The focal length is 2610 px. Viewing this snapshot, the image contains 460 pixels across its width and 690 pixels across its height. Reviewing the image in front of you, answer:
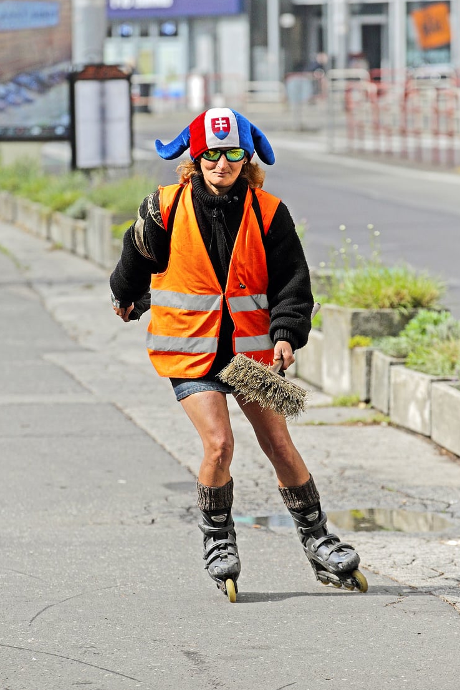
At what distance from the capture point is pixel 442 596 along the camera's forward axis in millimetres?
9872

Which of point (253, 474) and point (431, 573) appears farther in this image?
point (253, 474)

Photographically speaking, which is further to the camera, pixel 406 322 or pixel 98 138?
pixel 98 138

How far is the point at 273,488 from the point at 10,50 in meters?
29.6

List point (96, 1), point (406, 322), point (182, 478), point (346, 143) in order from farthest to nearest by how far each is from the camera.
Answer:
1. point (346, 143)
2. point (96, 1)
3. point (406, 322)
4. point (182, 478)

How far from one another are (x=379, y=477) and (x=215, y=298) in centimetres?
425

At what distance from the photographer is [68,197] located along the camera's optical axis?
34.4 m

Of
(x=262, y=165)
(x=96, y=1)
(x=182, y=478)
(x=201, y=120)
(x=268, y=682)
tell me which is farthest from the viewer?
(x=262, y=165)

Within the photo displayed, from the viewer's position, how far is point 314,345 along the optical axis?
59.6 ft

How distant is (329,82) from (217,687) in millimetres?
50276

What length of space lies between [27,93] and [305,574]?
30.7 metres

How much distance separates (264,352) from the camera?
9.70 m

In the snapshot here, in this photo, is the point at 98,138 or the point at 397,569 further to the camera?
the point at 98,138

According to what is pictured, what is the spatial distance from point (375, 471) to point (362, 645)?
200 inches

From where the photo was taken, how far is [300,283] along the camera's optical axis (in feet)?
31.5

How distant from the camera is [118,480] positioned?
13.4 metres

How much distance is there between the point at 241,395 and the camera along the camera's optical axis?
31.4 feet

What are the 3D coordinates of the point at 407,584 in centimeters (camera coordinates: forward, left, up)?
(1022, -70, -94)

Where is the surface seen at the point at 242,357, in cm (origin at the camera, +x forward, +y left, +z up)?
(934, -4, -5)

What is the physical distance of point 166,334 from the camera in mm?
9703

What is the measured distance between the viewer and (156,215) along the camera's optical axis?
31.4ft

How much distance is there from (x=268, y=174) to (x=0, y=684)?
133 feet

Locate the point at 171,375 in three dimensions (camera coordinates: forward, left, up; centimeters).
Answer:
(980, 22, -12)
